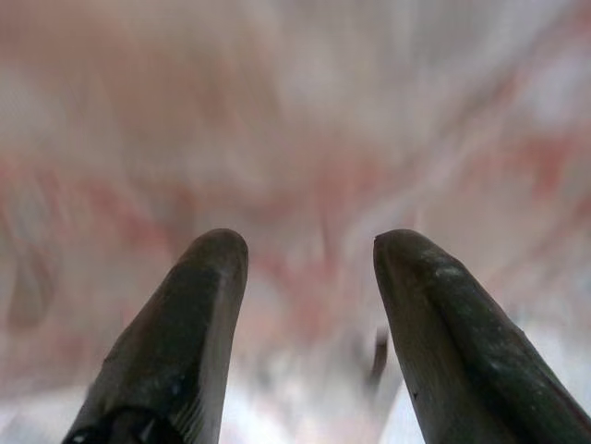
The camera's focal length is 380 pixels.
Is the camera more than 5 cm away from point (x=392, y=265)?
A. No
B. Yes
B.

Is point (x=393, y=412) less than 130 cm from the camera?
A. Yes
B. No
A.

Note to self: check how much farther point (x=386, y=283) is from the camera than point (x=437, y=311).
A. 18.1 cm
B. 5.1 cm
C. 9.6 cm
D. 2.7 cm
D.

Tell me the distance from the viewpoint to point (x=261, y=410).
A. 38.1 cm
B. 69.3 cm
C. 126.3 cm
B.

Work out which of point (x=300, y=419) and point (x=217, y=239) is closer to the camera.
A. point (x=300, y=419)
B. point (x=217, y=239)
B.

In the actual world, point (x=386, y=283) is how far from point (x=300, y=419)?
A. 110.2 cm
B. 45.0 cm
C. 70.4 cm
C.

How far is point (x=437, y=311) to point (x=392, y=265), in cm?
2.4 cm

